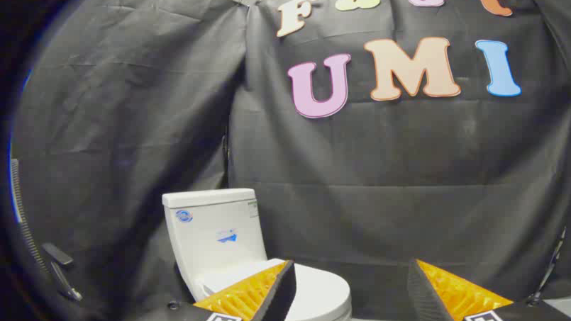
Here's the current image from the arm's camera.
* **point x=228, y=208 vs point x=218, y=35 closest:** point x=228, y=208
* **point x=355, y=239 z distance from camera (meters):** 0.845
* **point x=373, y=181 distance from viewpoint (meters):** 0.815
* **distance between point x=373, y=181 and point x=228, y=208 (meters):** 0.540
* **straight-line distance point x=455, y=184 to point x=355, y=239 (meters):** 0.468
